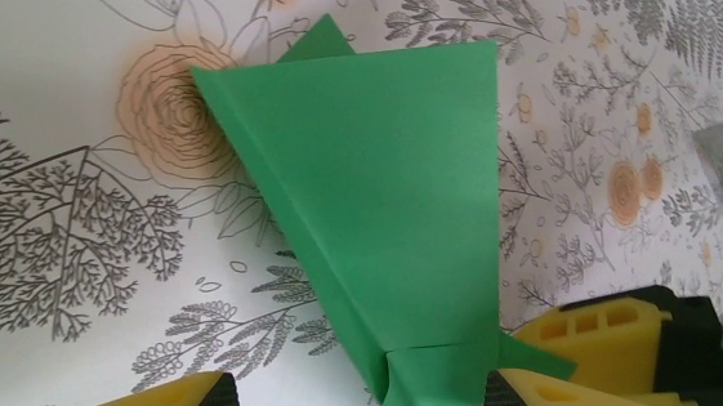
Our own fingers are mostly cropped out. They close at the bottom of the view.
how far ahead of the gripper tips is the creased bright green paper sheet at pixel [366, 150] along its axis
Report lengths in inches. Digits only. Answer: 2.6
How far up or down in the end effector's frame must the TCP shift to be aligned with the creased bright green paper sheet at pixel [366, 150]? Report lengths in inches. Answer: 0.9 up
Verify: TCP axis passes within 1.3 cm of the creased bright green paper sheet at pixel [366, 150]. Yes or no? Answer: No.
